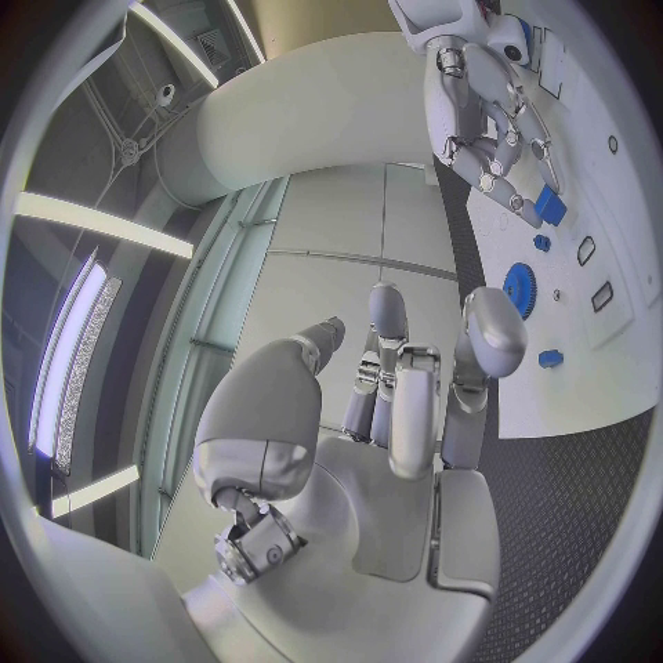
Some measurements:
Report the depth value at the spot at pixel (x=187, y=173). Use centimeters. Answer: Around 103.0 cm.
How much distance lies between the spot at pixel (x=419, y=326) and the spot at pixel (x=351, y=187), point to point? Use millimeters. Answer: Around 1182 mm.
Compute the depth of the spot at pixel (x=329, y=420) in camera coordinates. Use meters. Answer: Around 0.942 m.
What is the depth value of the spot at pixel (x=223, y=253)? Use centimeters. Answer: Around 159.8 cm.
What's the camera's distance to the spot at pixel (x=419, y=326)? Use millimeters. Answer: Around 1142 mm.
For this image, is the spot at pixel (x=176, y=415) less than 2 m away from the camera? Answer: Yes.
